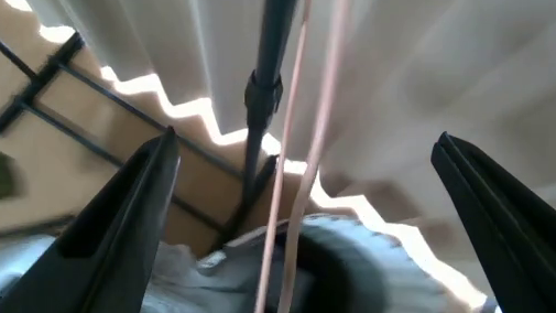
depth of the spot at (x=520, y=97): 433 mm
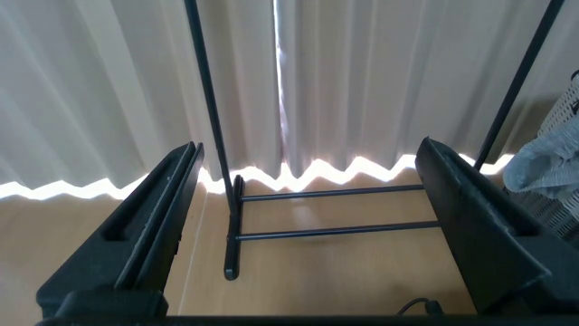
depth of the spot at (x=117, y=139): 1031 mm
